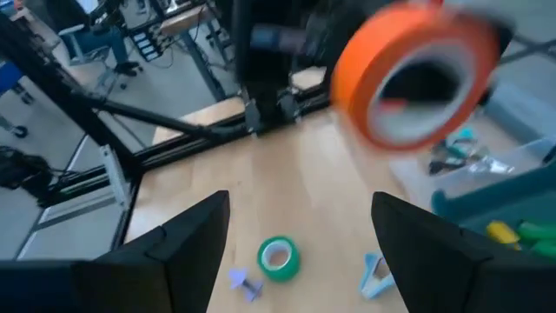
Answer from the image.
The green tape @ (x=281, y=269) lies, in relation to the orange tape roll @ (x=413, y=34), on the left side of it in the image.
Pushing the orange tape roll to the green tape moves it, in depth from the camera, farther
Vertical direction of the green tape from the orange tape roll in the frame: down
